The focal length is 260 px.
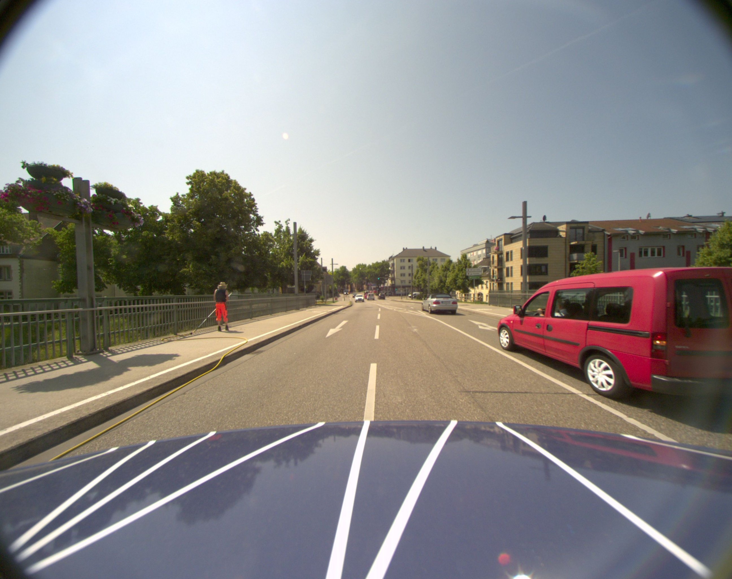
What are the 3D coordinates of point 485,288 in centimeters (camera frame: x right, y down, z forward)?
(2454, -72, 5341)

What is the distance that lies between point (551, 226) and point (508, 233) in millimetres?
6230

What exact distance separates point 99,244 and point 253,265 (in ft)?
53.4

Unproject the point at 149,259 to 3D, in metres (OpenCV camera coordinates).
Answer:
(-23.44, -3.51, 27.69)

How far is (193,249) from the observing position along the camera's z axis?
2716 cm

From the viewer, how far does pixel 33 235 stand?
2555cm

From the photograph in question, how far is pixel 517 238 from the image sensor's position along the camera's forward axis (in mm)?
43401

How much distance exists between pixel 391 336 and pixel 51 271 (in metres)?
59.2

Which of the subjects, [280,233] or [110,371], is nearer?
[110,371]

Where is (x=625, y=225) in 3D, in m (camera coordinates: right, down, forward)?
(40.14, -10.33, 39.94)

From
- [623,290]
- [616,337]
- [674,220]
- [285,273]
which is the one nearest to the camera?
[623,290]

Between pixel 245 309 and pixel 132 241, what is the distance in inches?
958

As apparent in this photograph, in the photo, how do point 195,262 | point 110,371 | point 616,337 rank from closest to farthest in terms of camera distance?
point 616,337, point 110,371, point 195,262

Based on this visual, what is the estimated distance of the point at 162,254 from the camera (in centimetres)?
2768

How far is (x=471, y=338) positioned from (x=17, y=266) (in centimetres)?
6114

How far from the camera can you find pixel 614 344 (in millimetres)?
3300

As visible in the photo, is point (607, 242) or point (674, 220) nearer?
point (607, 242)

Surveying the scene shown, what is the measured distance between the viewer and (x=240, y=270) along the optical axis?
1097 inches

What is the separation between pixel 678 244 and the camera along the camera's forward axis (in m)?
36.8

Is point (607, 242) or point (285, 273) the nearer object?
point (285, 273)

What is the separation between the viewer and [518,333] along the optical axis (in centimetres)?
572

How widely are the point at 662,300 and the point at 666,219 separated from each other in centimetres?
6154

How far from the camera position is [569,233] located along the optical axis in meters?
37.7
